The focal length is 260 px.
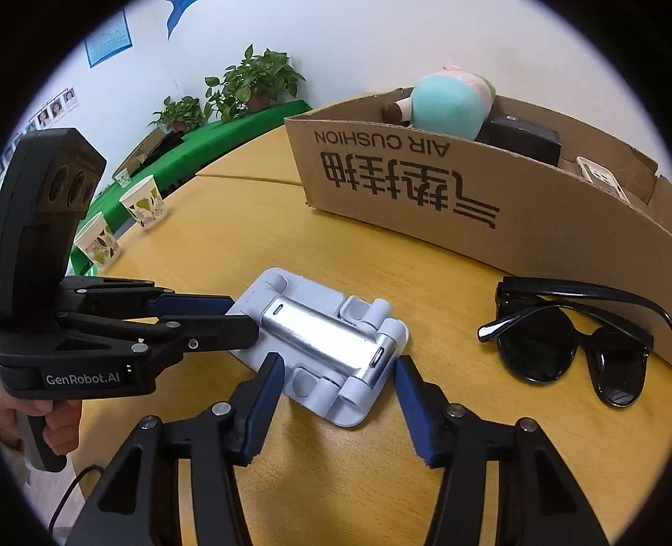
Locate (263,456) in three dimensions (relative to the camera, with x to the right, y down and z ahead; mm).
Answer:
(-38, 84, 108)

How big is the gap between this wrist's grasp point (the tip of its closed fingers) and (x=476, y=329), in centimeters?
7.8

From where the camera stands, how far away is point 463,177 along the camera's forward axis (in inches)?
4.70

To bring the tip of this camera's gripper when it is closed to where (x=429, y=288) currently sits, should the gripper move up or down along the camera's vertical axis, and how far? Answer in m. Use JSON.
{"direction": "up", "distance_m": 0.038}

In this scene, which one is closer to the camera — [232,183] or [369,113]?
[369,113]

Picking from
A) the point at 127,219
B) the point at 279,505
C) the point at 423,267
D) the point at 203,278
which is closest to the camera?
the point at 279,505

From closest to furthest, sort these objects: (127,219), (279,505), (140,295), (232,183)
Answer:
(279,505)
(140,295)
(232,183)
(127,219)

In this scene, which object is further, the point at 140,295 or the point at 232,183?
the point at 232,183

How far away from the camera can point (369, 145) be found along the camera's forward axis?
0.14 m

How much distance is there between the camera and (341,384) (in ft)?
0.37

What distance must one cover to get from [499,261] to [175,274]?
0.926 ft

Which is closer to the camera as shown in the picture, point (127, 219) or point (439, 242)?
point (439, 242)

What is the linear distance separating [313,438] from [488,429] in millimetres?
82

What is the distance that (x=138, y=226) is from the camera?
1.204 ft

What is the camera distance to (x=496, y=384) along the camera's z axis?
108 mm

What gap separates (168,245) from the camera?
0.899ft

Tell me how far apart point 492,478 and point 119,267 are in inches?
18.12

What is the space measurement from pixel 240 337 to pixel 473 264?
154mm

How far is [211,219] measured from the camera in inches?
11.22

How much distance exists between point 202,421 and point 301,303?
8.8 centimetres

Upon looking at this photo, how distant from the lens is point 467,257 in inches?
6.52

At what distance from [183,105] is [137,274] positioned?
5.854ft

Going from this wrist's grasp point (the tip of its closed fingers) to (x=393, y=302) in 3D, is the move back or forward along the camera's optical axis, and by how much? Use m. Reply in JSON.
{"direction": "forward", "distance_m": 0.026}

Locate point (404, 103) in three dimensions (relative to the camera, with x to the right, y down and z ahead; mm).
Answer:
(75, -215, 233)

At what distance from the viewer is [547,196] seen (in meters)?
0.09

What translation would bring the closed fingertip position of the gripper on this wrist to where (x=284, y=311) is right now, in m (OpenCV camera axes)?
(-0.030, -0.025, 0.005)

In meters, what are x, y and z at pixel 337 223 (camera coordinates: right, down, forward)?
(-0.002, -0.058, 0.220)
